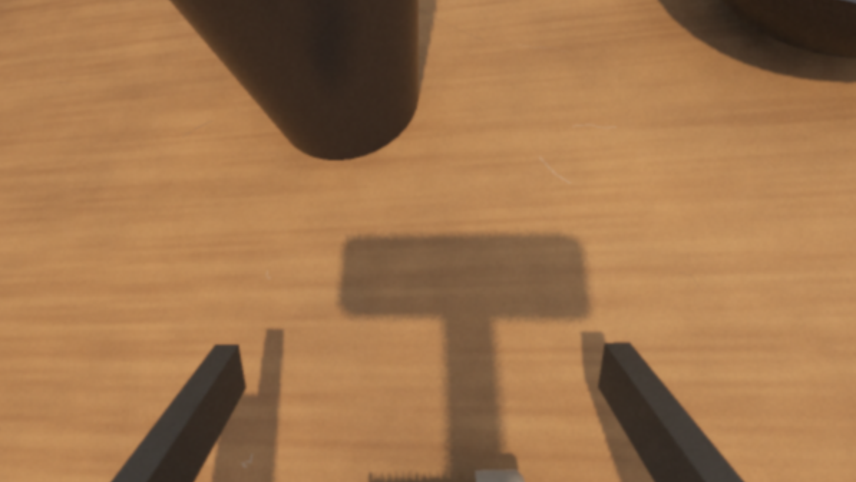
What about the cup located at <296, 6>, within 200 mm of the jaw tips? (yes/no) yes
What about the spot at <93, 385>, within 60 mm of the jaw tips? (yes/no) no
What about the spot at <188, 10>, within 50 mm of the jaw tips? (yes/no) no
